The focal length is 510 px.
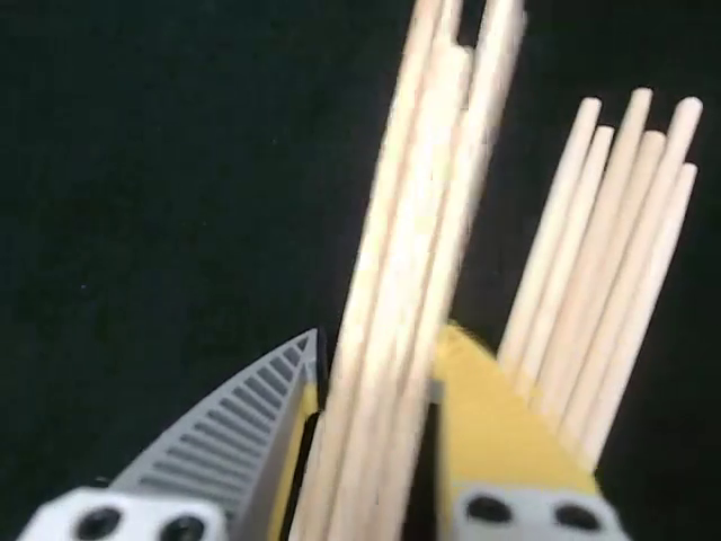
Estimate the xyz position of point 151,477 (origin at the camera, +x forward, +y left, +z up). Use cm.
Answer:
(8.4, 3.2, -3.5)

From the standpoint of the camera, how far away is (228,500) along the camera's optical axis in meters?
0.081

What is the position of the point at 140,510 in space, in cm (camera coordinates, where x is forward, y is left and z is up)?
(7.3, 3.0, -3.5)

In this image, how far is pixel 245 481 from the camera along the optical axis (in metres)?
0.085

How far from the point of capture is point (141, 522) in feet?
0.233

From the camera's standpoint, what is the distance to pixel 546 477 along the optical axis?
0.082 metres

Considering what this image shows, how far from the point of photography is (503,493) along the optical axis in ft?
0.259

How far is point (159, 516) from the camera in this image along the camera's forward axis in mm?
72

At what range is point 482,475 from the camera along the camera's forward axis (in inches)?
3.26

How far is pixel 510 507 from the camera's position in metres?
0.076

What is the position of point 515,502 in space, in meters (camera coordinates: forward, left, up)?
(0.077, -0.025, -0.036)

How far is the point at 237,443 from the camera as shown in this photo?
3.67 inches
